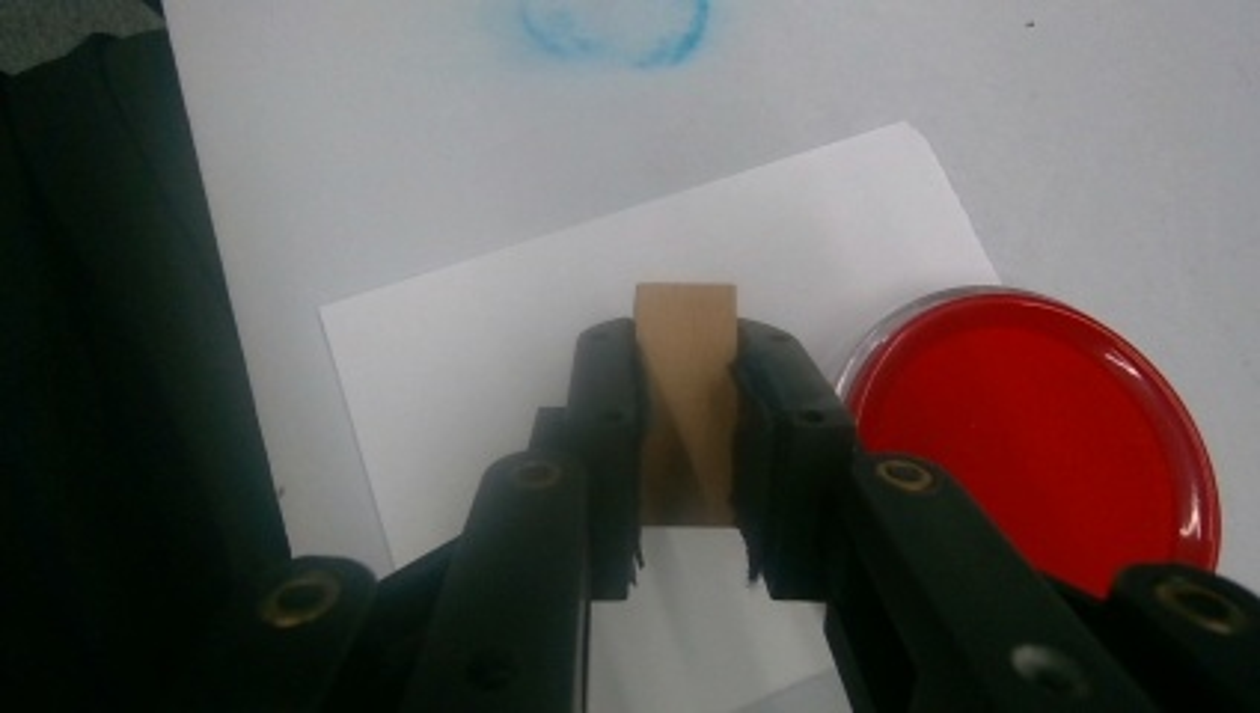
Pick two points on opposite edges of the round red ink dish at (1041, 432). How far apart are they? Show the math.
Real size ≈ 7.5 cm
Edge pixels: (887, 318), (1219, 547)
Apparent size = √((1219 - 887)² + (547 - 318)²) = 403 px
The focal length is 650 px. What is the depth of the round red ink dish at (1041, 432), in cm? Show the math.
Distance = focal length · real size / apparent size = 650 · 7.5 / 403 = 12.1 cm
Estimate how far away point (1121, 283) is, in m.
0.153
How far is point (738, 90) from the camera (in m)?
0.159
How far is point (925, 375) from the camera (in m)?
0.129
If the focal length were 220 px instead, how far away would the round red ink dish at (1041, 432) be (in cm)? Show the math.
Distance = focal length · real size / apparent size = 220 · 7.5 / 403 = 4.1 cm
